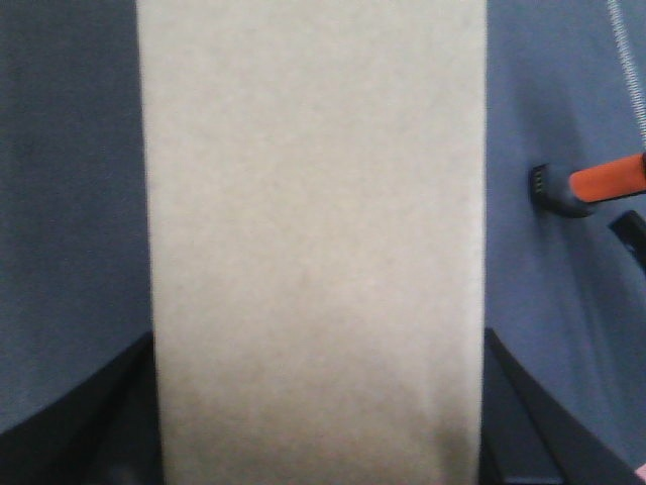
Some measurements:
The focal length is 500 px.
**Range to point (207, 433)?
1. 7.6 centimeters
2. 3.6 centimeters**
1

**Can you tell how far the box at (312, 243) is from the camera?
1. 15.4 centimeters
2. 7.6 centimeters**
2

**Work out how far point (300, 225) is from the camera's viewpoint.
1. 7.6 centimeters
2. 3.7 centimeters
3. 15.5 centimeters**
1

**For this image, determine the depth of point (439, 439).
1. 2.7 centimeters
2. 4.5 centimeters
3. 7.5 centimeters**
3

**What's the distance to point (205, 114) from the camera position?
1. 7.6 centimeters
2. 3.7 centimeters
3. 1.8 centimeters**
1

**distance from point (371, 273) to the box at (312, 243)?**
1.0 centimeters

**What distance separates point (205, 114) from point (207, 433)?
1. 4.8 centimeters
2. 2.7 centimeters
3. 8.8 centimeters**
1

